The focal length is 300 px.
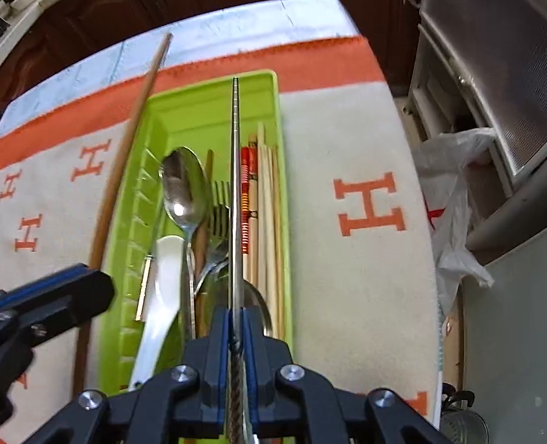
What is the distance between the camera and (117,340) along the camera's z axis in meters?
0.157

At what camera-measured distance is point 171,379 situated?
6.9 centimetres

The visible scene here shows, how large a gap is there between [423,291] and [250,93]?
0.619 ft

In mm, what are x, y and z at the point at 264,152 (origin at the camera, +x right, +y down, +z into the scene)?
(-6, -52, 220)

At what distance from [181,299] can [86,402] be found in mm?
129

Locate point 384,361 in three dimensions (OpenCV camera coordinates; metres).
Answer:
(0.069, 0.082, 0.156)

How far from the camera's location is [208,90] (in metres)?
0.215

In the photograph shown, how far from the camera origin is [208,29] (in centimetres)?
32.6

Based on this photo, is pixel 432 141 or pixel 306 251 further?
pixel 432 141

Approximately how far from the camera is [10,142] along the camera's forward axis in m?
0.322

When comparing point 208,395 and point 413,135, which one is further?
point 413,135

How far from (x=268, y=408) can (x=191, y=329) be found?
11.6 centimetres

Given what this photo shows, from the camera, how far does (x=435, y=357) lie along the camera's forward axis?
0.148m

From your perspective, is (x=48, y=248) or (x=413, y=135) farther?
(x=413, y=135)

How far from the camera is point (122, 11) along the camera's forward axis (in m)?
0.595

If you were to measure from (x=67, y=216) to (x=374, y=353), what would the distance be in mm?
286

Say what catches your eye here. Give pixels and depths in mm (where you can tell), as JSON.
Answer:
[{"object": "white spoon", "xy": [160, 291], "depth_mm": 186}, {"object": "tray", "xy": [204, 106], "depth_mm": 228}, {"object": "white plastic bag", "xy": [452, 203], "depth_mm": 606}, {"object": "thin metal chopstick", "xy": [234, 144]}]

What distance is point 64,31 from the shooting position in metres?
0.590
